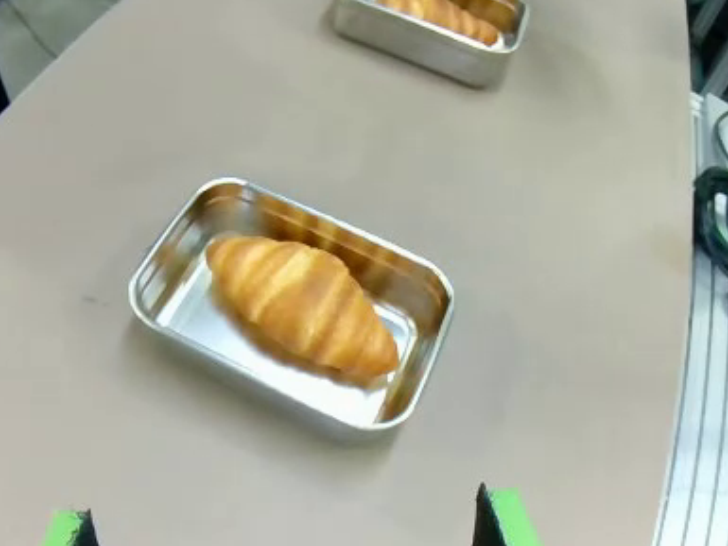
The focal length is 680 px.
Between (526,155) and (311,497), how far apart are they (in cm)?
38.4

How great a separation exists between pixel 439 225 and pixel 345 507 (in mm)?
245

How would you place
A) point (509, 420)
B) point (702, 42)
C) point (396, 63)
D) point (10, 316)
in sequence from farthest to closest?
1. point (702, 42)
2. point (396, 63)
3. point (509, 420)
4. point (10, 316)

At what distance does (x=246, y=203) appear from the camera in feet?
1.566

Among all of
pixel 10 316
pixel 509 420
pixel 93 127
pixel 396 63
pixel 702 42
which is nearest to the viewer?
pixel 10 316

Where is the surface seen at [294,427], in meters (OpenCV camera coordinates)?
(-0.044, 0.100, 0.429)

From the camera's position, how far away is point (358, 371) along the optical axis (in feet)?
1.468

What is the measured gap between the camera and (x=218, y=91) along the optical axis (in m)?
0.585

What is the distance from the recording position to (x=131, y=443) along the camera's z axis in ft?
1.300

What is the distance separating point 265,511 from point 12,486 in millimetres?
159

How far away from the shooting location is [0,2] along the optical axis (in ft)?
6.536

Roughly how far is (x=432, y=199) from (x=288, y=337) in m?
0.197

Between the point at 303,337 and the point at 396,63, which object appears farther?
the point at 396,63

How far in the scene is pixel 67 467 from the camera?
1.238 feet

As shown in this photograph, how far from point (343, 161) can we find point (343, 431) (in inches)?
9.54

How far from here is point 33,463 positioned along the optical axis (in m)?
0.373

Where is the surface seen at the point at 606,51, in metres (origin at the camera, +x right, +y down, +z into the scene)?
(0.300, -0.273, 0.779)

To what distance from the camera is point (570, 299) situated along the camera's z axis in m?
0.544

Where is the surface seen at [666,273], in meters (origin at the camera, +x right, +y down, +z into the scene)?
(0.280, -0.005, 0.592)

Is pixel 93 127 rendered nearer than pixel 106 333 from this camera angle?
No

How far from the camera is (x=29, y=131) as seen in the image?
51.5 centimetres

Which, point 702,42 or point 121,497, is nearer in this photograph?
point 121,497

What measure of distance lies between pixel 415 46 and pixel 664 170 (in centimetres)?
29.0
